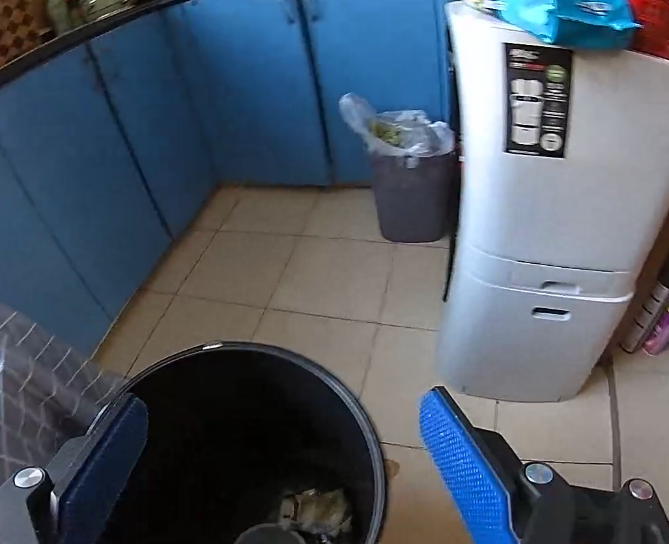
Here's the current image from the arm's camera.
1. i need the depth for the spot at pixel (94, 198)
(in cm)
Around 90.2 cm.
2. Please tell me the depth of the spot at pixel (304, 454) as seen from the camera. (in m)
Around 0.398 m.
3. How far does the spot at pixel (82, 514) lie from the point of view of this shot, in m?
Around 0.059 m.
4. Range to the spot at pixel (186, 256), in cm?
Around 124.3 cm.
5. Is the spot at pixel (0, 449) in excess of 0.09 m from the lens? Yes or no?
Yes.
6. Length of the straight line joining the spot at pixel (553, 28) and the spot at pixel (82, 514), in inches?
Around 17.0 in.
